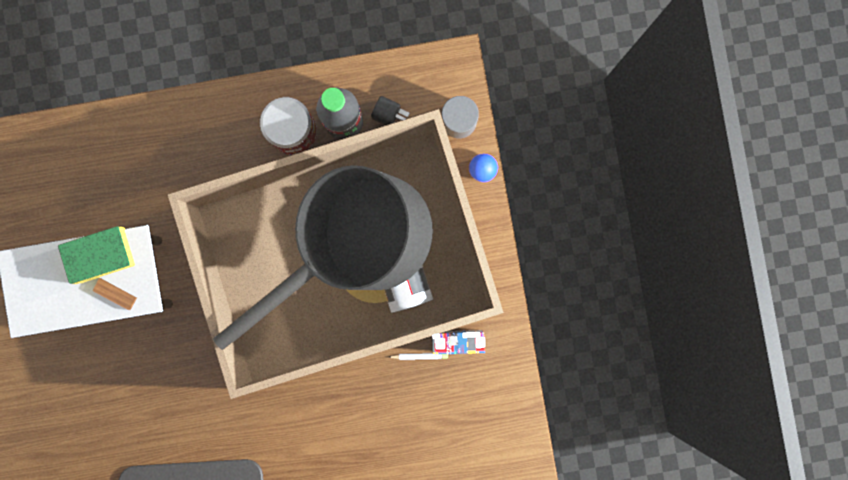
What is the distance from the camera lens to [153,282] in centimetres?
179.4

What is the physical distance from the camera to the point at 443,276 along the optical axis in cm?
195.1

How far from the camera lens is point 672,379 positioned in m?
2.610

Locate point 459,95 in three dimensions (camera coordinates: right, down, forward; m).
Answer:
(0.055, -0.223, 1.964)

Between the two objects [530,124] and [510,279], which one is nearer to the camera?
[510,279]

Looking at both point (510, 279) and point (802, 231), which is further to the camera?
point (802, 231)

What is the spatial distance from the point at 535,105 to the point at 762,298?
1085mm

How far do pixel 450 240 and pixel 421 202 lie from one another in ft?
0.613

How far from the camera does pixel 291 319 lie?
1.949 metres

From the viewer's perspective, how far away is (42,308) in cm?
179.3

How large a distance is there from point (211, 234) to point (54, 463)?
42.4cm

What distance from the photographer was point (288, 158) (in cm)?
179.1

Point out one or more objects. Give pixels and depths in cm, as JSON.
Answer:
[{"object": "pot", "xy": [351, 239], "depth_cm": 183.0}, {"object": "cylinder", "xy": [460, 116], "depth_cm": 188.2}]

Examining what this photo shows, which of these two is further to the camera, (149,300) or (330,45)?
(330,45)

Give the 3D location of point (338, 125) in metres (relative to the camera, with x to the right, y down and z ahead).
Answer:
(-0.122, -0.163, 1.813)

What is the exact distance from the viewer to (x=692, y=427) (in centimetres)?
248.5

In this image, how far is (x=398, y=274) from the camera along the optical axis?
1.741 m

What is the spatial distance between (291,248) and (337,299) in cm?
10.6
